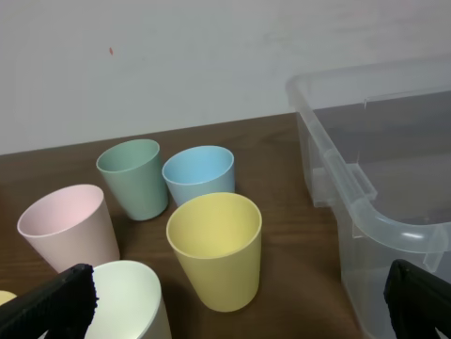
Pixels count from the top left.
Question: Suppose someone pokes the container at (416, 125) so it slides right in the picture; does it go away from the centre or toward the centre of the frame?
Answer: away from the centre

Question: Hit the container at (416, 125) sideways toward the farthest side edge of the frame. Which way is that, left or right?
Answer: left

